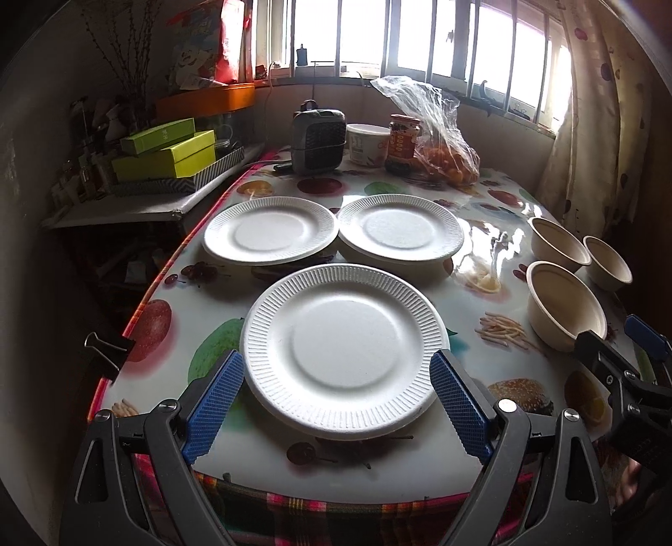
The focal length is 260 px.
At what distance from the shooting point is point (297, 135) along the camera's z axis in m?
0.418

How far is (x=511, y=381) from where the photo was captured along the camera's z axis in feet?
0.599

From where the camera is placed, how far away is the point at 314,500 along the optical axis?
12.4cm

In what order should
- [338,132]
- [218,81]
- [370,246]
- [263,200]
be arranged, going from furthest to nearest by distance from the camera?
[218,81] > [338,132] > [263,200] > [370,246]

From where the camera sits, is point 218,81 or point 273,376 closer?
point 273,376

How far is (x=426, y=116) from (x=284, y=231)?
1.506 feet

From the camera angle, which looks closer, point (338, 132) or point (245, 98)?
point (338, 132)

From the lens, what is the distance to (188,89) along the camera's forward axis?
1.534 ft

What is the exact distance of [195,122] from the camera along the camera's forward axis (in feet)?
1.737

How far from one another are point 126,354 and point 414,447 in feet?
0.884

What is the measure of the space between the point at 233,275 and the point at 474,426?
0.878 ft

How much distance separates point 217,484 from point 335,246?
27.8 cm

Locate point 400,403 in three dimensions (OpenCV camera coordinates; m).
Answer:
(0.048, 0.088, 0.167)

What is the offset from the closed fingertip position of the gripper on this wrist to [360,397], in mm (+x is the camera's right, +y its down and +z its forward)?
(20, 51, 48)

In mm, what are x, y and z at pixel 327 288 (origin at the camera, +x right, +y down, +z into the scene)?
(-7, 6, 258)

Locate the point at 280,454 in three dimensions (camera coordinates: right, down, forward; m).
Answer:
(-0.037, 0.118, 0.146)

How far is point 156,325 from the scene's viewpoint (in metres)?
0.217

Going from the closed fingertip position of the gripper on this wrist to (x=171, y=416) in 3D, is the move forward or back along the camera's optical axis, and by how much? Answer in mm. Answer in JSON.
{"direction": "back", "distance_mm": 69}

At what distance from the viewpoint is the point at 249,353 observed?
19.2 cm

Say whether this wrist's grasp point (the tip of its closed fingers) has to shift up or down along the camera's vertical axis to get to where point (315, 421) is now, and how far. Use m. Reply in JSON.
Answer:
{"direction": "down", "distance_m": 0.058}

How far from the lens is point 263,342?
205mm

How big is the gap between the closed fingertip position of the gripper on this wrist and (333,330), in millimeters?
94

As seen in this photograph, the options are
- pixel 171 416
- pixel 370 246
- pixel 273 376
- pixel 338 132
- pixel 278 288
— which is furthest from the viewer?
pixel 338 132

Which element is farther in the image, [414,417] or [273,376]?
[273,376]

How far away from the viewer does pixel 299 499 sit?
4.86 inches

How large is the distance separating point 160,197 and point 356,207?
43.1 cm

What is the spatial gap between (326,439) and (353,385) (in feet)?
0.157
